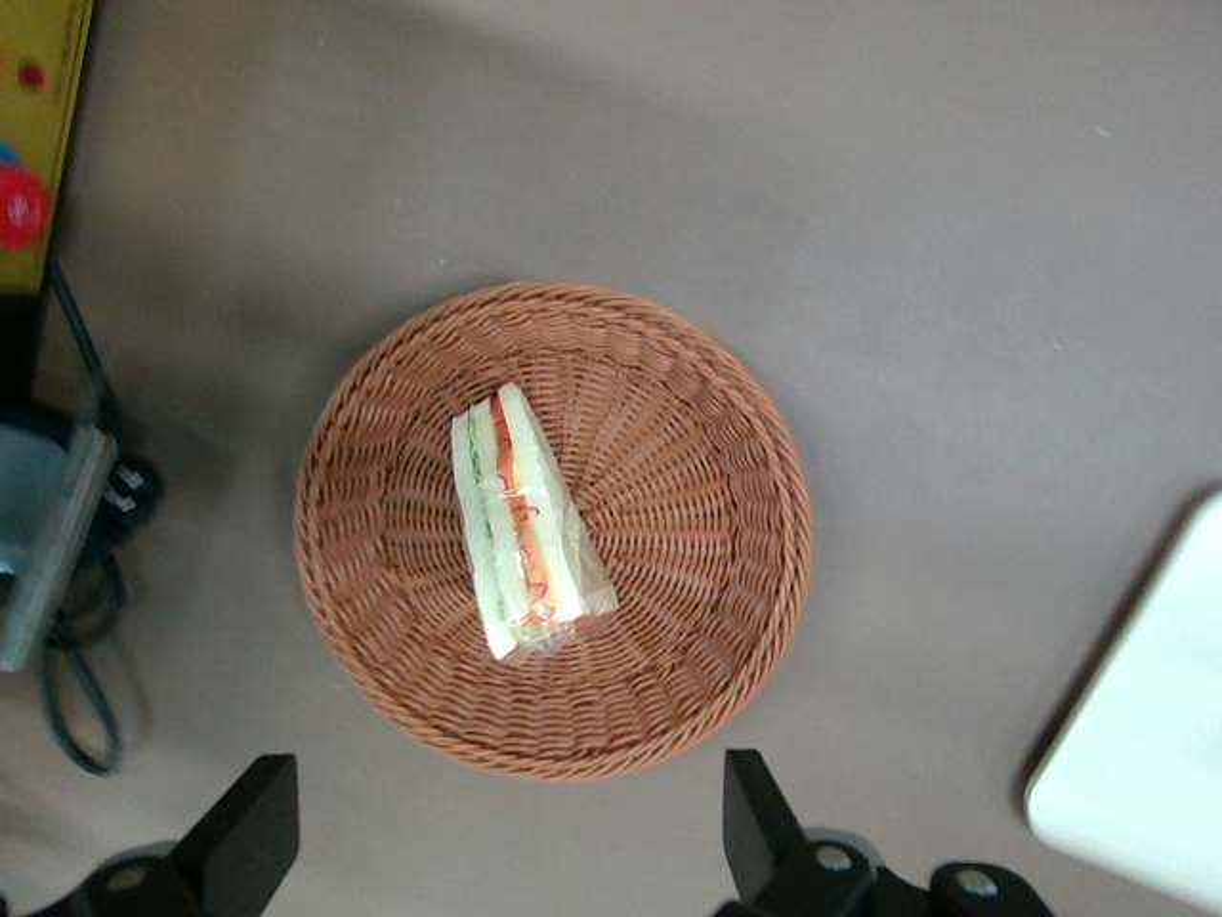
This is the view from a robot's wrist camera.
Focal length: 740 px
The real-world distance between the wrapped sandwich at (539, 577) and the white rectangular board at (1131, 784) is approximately 43.1 centimetres.
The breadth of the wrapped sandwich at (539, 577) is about 5.8 centimetres.
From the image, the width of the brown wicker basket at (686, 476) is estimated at 28.9 centimetres.
